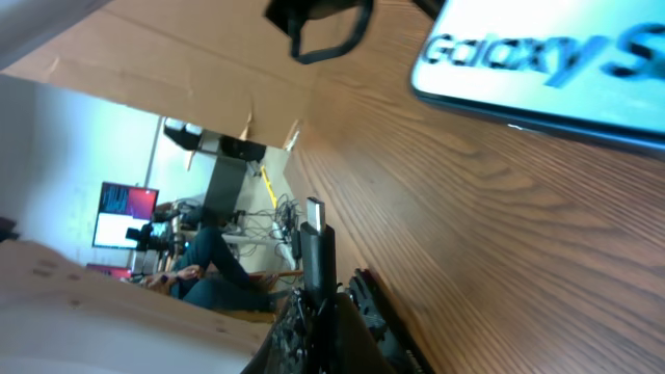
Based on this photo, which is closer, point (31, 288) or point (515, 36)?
point (515, 36)

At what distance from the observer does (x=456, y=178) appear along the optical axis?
35.8cm

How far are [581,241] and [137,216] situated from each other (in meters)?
2.95

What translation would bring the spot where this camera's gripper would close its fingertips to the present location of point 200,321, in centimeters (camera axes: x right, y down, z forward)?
(-8.1, 5.1, 11.7)

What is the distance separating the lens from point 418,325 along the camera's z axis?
0.36 m

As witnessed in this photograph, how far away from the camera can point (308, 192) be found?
66.9 cm

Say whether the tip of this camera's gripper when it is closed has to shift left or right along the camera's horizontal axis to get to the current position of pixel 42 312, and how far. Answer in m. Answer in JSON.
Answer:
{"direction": "left", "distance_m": 0.132}

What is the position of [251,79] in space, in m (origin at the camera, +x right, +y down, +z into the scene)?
(-0.161, -0.220, 0.700)

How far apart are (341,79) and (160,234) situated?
2.20m

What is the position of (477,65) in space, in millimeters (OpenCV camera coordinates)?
(33, -27, 76)

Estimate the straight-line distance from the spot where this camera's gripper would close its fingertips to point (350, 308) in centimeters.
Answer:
1.7

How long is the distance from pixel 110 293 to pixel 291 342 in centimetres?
16.5

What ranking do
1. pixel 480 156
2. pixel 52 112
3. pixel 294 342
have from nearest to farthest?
pixel 294 342, pixel 480 156, pixel 52 112

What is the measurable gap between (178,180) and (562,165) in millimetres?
4162

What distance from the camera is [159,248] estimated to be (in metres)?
2.24

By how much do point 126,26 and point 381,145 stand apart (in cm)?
49.8

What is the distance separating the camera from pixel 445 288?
34.3cm

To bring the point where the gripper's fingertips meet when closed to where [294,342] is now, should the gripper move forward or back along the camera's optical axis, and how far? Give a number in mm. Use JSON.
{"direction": "back", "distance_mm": 31}

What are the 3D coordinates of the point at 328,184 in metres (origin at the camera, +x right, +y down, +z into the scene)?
(-0.001, -0.002, 0.602)

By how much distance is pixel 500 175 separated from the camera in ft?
1.03

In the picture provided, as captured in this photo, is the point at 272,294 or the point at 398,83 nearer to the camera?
the point at 398,83

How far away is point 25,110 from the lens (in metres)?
3.28

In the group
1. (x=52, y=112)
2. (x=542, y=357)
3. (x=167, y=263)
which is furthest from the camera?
(x=52, y=112)

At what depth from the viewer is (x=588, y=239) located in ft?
0.80

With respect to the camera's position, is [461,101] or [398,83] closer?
[461,101]

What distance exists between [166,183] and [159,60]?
3641mm

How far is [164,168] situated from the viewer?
12.668 feet
